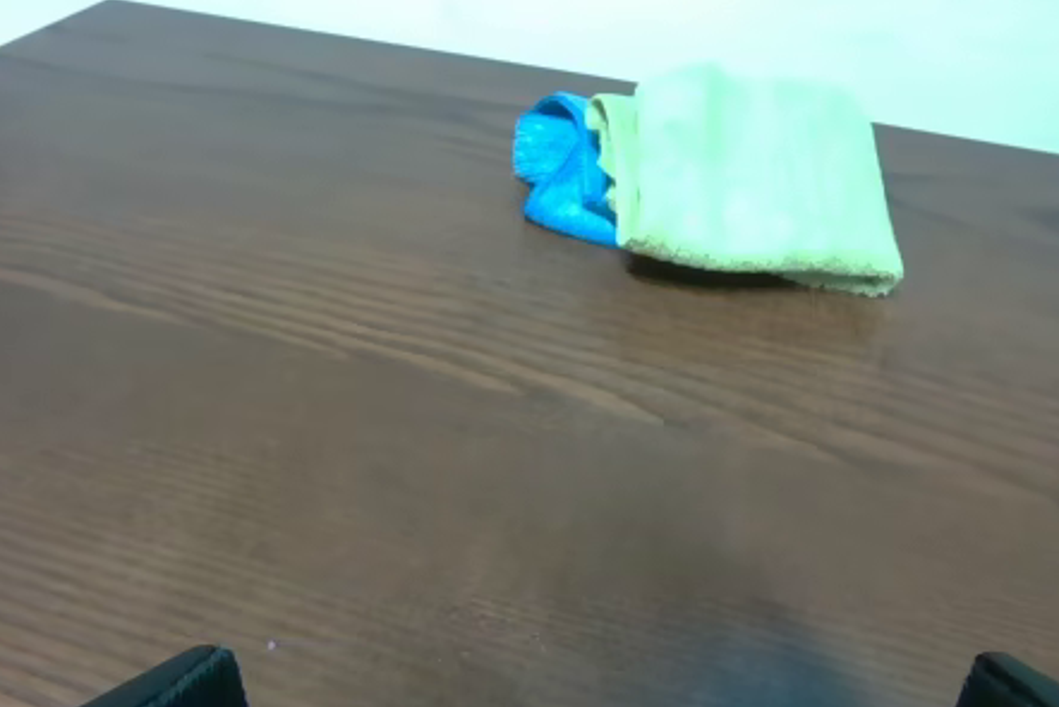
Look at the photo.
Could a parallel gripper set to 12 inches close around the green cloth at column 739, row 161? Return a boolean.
True
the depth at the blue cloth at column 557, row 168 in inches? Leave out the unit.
16.7
